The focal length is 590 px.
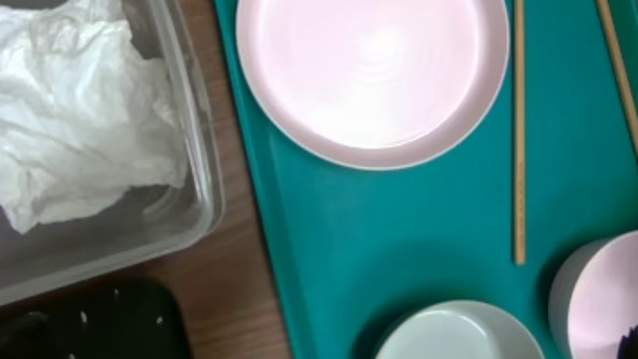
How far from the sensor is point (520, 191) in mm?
416

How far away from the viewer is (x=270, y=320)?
0.400m

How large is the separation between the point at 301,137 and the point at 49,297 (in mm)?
189

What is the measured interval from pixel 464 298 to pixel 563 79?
177 millimetres

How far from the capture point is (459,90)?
408 millimetres

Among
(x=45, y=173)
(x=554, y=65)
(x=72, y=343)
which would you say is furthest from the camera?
(x=554, y=65)

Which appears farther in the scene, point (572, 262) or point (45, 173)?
point (572, 262)

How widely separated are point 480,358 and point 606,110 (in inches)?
8.08

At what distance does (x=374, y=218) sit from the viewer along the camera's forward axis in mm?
406

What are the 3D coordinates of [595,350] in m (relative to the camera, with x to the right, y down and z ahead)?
(0.199, 0.123, 0.417)

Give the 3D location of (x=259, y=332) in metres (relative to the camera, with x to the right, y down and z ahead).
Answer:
(-0.039, 0.102, 0.399)

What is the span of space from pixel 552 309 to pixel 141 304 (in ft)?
0.907

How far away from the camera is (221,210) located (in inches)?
15.28

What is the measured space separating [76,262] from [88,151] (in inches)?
2.79

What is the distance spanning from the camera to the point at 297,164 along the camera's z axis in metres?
0.399

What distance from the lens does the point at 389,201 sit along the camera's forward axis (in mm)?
407

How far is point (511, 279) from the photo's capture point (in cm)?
41.9

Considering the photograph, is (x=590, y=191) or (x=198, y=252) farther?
(x=590, y=191)

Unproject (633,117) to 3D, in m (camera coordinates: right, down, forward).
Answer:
(0.238, -0.047, 0.427)

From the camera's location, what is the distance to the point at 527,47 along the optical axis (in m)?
0.420

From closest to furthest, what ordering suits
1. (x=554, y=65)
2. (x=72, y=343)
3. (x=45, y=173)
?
(x=45, y=173), (x=72, y=343), (x=554, y=65)

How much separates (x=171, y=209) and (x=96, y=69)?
10.0 cm
